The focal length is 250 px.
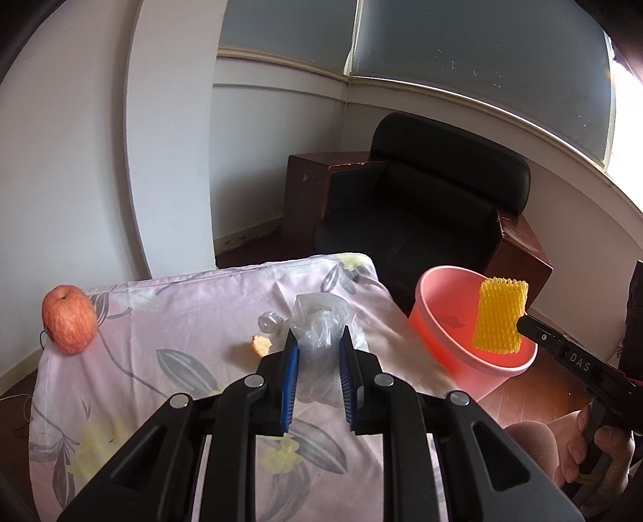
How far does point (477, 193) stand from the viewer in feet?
2.924

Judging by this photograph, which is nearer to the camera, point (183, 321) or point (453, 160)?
point (183, 321)

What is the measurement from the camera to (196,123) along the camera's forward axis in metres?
0.583

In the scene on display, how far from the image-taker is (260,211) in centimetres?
130.8

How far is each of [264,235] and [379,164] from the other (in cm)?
74.1

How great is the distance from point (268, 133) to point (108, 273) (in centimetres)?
94.9

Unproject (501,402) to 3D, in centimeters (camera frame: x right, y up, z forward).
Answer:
(72.1, -51.5, 68.0)

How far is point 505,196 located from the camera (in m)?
0.817

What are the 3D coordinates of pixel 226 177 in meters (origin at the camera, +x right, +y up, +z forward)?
(-0.431, 0.441, 1.031)

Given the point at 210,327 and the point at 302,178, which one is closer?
the point at 210,327

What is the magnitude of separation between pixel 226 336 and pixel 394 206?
0.986 m

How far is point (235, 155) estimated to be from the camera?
100.3 centimetres

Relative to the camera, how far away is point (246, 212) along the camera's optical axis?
1236 mm

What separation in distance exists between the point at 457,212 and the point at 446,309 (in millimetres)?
678

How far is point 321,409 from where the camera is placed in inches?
8.39

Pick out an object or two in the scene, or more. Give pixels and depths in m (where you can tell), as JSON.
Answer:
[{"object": "crumpled plastic bag", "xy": [317, 322]}, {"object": "floral tablecloth", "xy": [181, 305], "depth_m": 0.280}, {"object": "apple", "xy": [69, 320]}]

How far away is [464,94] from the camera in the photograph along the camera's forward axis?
0.850m

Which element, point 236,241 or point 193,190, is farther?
point 236,241
